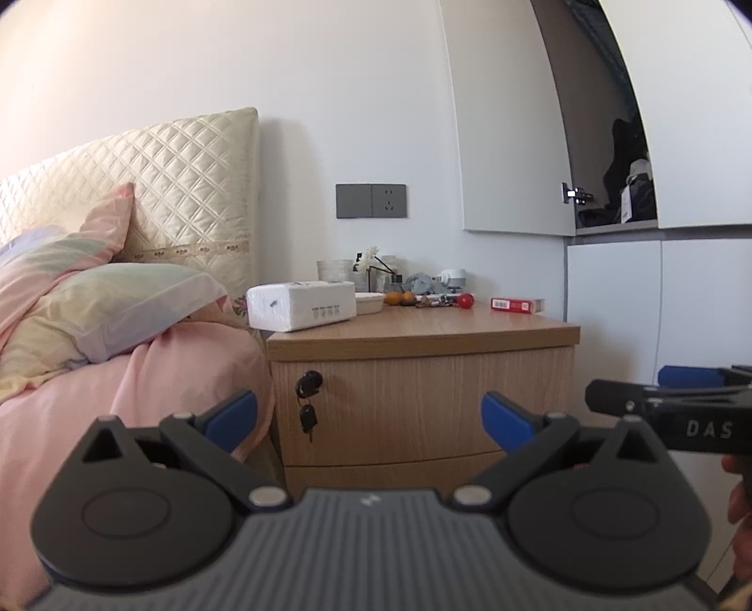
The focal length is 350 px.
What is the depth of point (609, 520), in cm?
4.3
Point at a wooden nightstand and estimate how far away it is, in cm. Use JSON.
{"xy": [408, 376], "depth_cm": 40.9}
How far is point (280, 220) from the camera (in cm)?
80.7
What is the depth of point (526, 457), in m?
0.071
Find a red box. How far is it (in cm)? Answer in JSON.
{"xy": [505, 304], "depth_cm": 58.4}
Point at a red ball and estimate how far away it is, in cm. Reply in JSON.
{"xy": [466, 300], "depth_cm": 64.2}
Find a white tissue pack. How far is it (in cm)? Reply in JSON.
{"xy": [288, 306], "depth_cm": 42.0}
